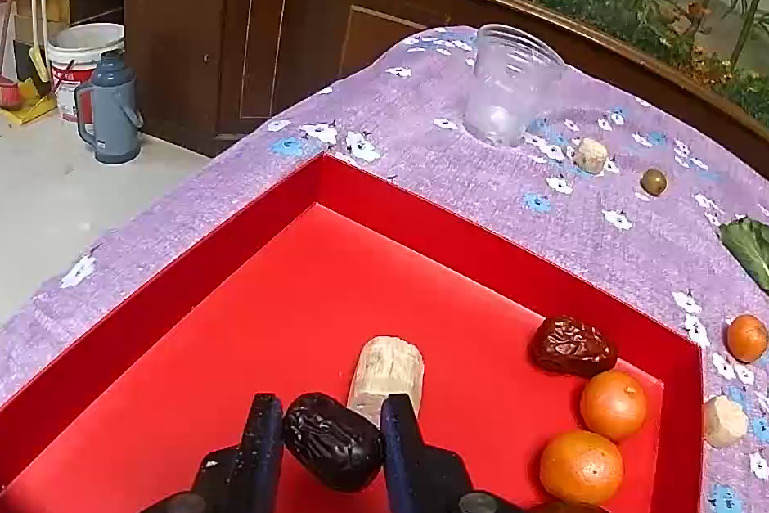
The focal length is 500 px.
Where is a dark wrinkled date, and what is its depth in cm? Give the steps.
Location: (335, 440)
Edges: (312, 475), (351, 410)
Size in the image = sqrt((351 - 312)**2 + (475 - 410)**2) = 76 px
Real size ~ 1.8 cm
Depth = focal length * real size / size in the image = 500 * 1.8 / 76 = 11.8 cm
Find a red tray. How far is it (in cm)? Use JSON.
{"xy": [138, 332], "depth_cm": 18.8}
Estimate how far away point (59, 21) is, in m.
1.60
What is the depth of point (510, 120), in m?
0.38
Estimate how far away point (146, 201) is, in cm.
143.9
